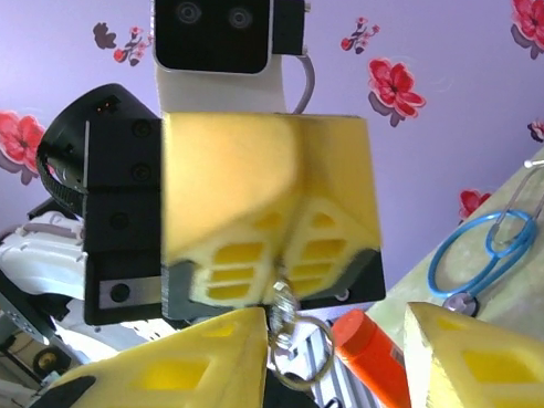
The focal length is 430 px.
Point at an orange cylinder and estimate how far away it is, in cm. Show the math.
Position in the image: (374, 361)
Opposite edges: (359, 379), (396, 345)
Size in pixels = √((396 - 359)² + (379 - 345)²) = 50 px
Physical size ≈ 5.0 cm
Depth = focal length × physical size / size in pixels = 430 × 5.0 / 50 = 43.0 cm
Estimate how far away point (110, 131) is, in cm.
13.8
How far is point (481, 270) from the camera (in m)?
0.546
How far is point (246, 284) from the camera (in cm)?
10.4
